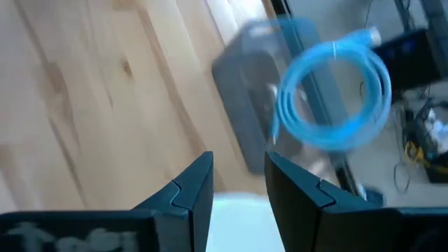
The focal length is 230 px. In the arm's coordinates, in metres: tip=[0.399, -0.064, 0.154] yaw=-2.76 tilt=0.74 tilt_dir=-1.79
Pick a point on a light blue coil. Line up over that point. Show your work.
Light blue coil: at (343, 136)
Where the gripper would land: (163, 172)
Error right in the picture ≈ 0.223 m
Error up in the picture ≈ 0.050 m
Picture right, in the arm's axes = (cos(yaw), sin(yaw)) = (cos(-2.76), sin(-2.76)) = (-0.928, -0.372)
Picture up, in the arm's axes = (-sin(yaw), cos(yaw)) = (0.372, -0.928)
Move = error right * picture right + error up * picture up = 0.223 * (-0.928, -0.372) + 0.050 * (0.372, -0.928) = (-0.188, -0.129) m
New position = tip + move = (0.399, -0.064) + (-0.188, -0.129) = (0.211, -0.193) m
Distance to move = sqrt((-0.188)^2 + (-0.129)^2) = 0.228 m
Lined up already (within 0.02 m)? 0.228 >= 0.02, so no
